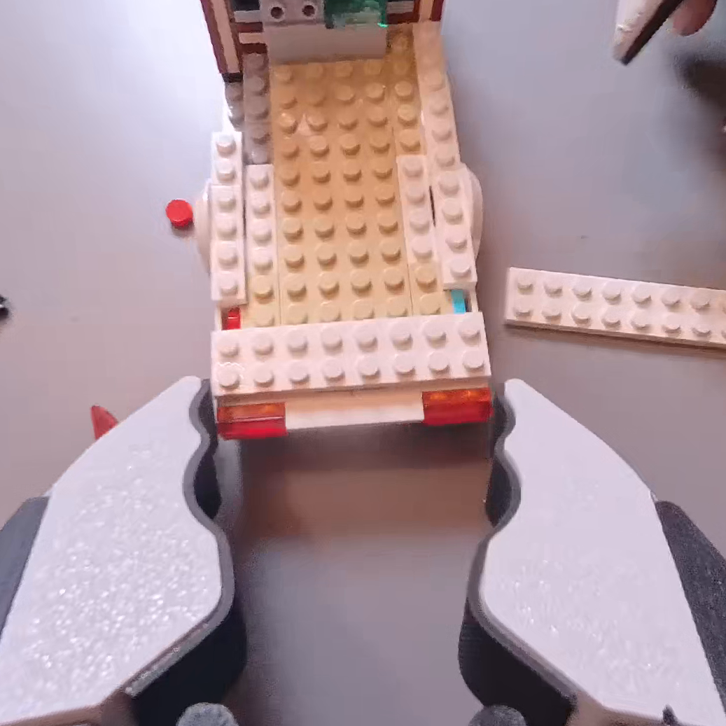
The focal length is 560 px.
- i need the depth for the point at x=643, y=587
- 7.3cm
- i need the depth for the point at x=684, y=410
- 15.2cm
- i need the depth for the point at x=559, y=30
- 19.7cm
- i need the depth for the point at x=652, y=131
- 18.3cm
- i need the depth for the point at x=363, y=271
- 14.2cm
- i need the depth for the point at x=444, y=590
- 13.5cm
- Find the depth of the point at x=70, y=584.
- 7.2cm
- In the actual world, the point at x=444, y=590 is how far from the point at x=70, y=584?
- 9.0cm
